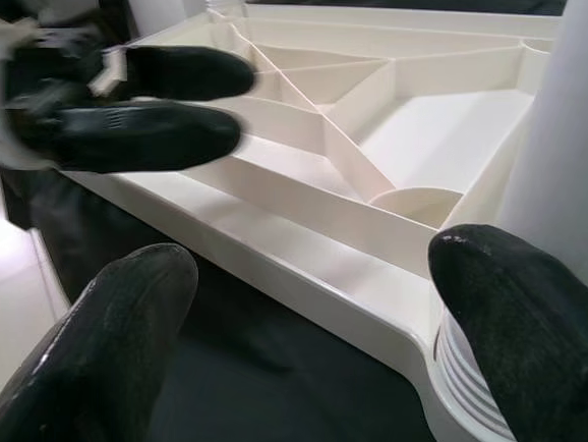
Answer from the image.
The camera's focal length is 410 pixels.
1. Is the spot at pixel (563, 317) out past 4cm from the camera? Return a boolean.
True
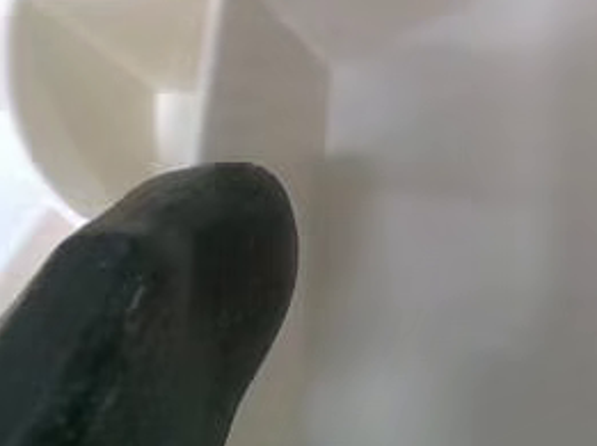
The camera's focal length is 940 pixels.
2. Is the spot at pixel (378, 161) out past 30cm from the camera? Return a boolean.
False
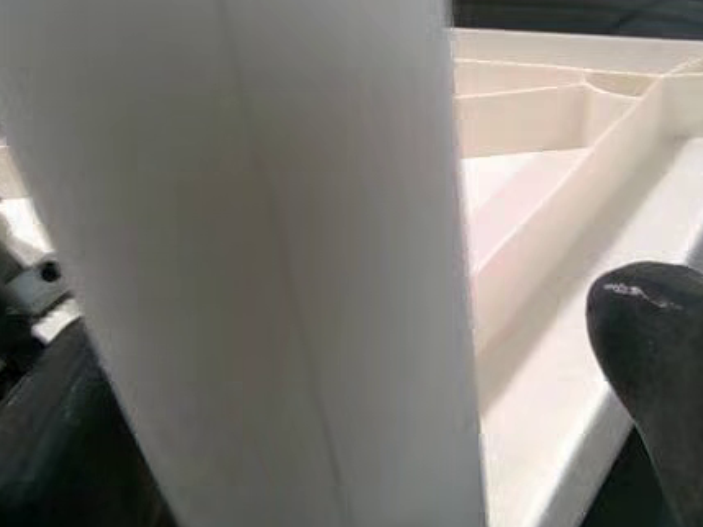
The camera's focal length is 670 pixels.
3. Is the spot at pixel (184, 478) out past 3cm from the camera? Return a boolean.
True
